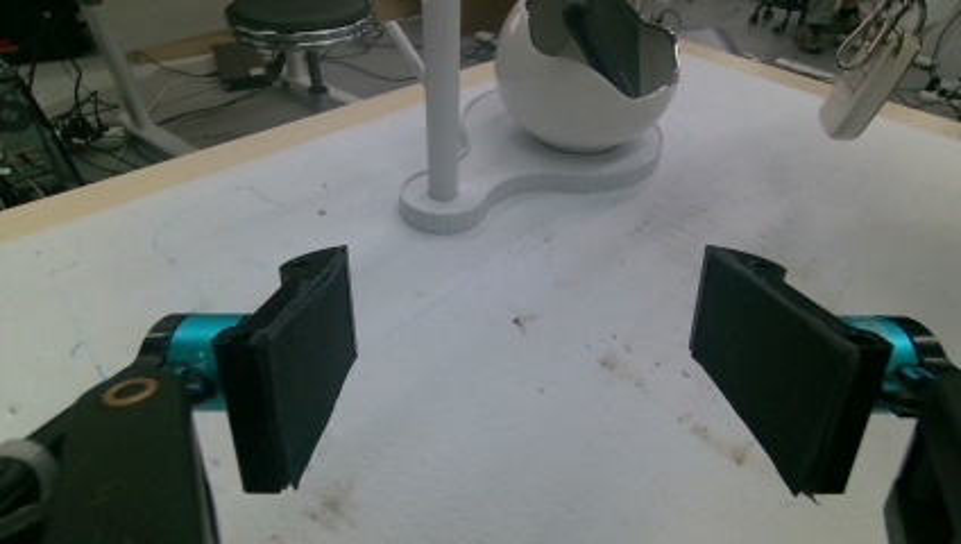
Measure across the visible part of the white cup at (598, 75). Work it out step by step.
Real span: about 13.3 cm
Edges: (497, 75), (678, 75)
Span in pixels = 678 - 497 = 181 px
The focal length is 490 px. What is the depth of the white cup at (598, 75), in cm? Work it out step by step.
Depth = focal length * real span / span in pixels = 490 * 13.3 / 181 = 36.0 cm
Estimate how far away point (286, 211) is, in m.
0.328
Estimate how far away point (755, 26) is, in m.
2.889
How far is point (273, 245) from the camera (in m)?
0.304
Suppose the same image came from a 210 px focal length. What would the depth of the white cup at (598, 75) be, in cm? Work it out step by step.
Depth = focal length * real span / span in pixels = 210 * 13.3 / 181 = 15.4 cm
